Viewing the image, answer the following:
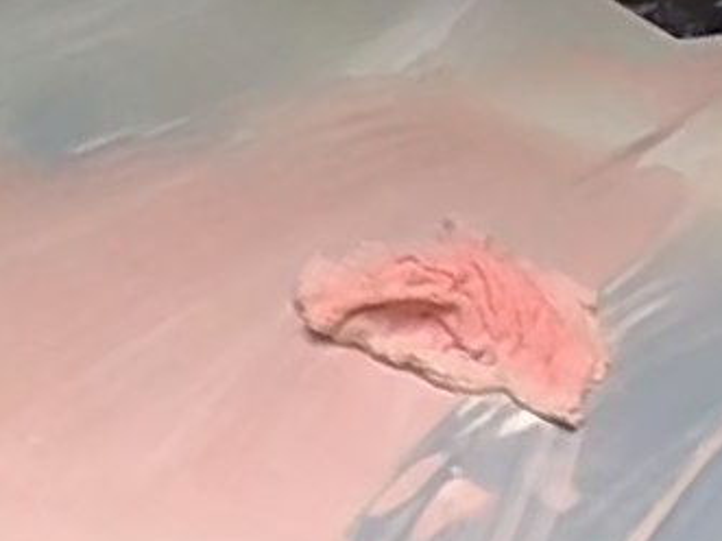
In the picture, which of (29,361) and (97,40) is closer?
(29,361)

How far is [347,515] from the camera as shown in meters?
0.480

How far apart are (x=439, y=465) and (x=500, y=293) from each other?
84 millimetres

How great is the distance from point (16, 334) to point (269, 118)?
0.860 ft

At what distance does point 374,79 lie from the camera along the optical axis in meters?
0.832

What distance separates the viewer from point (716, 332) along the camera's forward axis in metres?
0.594

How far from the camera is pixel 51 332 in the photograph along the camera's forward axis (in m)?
0.597

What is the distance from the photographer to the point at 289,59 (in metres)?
0.900

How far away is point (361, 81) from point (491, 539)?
1.386 feet

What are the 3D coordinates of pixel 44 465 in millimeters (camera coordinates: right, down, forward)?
(-123, 76, 510)

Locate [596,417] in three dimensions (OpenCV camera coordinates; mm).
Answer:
(97, 61, 528)

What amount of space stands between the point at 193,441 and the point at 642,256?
24.7 cm

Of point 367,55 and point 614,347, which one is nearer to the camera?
point 614,347

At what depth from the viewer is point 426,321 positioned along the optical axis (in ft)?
1.766

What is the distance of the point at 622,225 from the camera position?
66.5 centimetres

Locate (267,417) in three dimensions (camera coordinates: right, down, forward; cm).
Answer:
(-3.8, 6.0, 53.3)

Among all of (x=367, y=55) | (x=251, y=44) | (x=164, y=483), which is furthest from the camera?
(x=251, y=44)

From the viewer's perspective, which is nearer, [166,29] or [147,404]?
[147,404]

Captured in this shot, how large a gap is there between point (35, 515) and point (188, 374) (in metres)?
0.103

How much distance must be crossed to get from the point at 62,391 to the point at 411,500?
16.5cm

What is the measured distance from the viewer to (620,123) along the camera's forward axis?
76.6cm

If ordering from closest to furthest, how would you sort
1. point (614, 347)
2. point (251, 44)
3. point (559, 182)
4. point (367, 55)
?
point (614, 347), point (559, 182), point (367, 55), point (251, 44)

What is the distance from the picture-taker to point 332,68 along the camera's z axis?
0.856m
